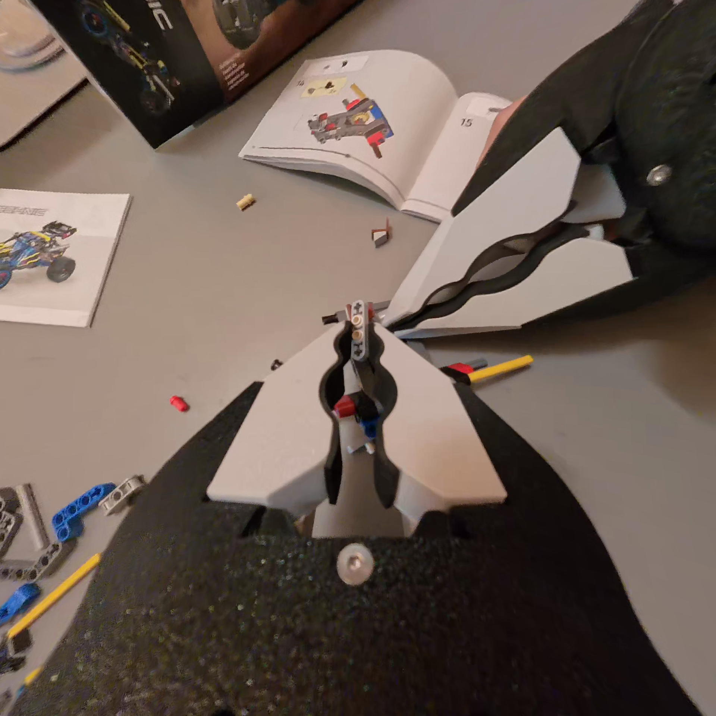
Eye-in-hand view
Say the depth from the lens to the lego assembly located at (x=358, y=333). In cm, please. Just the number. 14.4
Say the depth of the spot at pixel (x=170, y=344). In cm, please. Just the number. 19.0
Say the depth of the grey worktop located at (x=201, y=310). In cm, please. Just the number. 19.4
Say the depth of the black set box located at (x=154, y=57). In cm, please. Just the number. 19.1
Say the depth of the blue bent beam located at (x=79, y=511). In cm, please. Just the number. 16.1
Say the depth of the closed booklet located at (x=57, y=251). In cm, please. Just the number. 21.4
